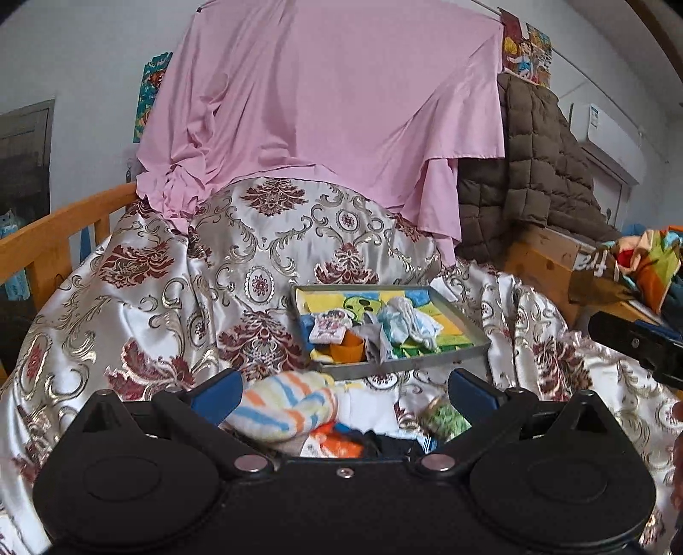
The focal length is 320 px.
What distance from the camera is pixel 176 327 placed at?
0.376 m

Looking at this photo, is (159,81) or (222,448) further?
(159,81)

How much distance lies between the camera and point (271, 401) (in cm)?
33.3

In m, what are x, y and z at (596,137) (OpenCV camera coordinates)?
(1.379, -0.868, 1.187)

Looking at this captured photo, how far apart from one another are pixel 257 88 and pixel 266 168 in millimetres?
324

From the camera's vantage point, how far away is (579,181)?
2.799 feet

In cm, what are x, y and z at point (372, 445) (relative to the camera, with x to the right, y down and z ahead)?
(2.9, 16.2, 31.8)

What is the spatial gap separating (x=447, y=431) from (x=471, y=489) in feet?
1.226

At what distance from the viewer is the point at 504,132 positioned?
2.710 ft

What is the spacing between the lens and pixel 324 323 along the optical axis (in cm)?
53.9

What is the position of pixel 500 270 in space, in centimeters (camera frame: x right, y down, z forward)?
(48.9, -7.8, 92.7)

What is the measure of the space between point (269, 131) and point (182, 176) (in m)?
0.366

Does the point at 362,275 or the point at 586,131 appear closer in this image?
the point at 362,275

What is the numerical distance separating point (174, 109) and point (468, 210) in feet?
3.551

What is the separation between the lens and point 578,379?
0.470m

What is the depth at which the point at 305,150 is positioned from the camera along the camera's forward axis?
1.031 metres

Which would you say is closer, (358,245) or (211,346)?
(211,346)

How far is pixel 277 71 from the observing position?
93.4cm

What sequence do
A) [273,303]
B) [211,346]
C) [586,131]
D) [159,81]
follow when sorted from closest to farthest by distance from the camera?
[211,346]
[273,303]
[159,81]
[586,131]

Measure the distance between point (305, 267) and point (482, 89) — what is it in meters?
0.826

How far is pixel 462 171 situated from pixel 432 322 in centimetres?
56.4

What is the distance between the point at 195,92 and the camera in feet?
2.948

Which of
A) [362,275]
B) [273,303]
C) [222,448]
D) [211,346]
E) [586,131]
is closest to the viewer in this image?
[222,448]
